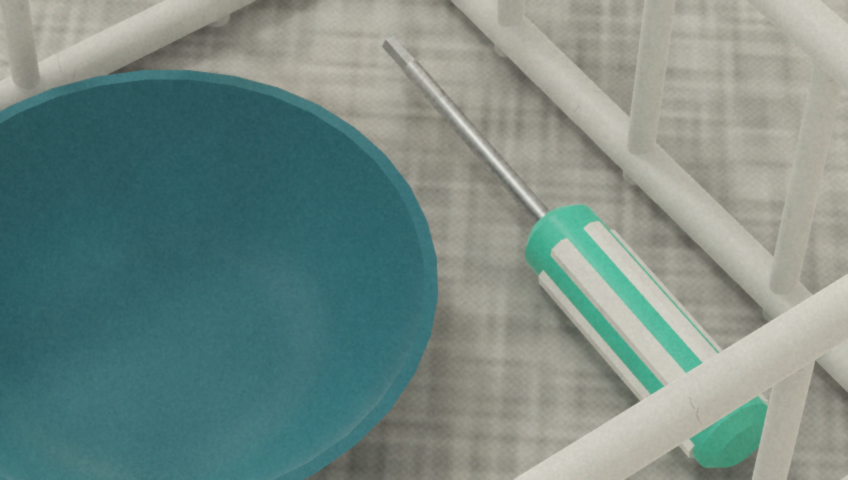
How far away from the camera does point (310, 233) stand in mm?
576

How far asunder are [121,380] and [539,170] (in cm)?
11.6

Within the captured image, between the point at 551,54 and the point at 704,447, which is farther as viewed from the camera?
the point at 551,54

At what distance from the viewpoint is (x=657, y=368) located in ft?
1.786

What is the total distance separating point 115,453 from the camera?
1.787 ft

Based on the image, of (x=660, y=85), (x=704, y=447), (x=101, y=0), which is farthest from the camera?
(x=101, y=0)

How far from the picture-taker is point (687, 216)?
58.3 cm

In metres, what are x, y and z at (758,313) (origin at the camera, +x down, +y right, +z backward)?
(0.017, 0.077, -0.577)

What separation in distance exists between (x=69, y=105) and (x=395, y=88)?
0.280ft

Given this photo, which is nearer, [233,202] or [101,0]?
[233,202]

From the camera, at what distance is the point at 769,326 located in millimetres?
458

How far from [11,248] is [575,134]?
0.139 m

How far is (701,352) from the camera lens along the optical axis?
0.544 meters

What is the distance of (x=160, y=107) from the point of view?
58.2 cm

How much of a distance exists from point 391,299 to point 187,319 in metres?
0.048

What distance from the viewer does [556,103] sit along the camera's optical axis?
609 millimetres

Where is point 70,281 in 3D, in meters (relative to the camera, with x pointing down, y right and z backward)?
(0.009, -0.081, -0.574)

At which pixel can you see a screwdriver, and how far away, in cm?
(606, 290), 55.6 cm
